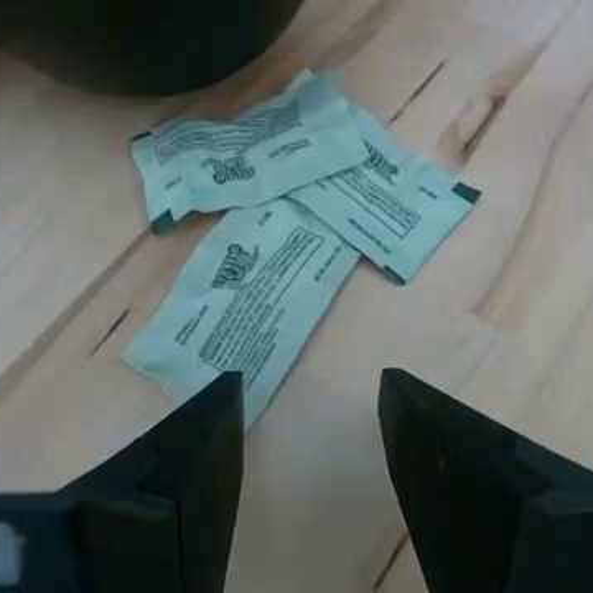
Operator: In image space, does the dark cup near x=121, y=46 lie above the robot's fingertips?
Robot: yes
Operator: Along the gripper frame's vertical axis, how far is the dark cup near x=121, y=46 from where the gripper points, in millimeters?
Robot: up 68mm
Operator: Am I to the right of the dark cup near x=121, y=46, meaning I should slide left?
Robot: yes
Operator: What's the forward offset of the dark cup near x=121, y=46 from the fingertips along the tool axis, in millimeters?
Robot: 32mm
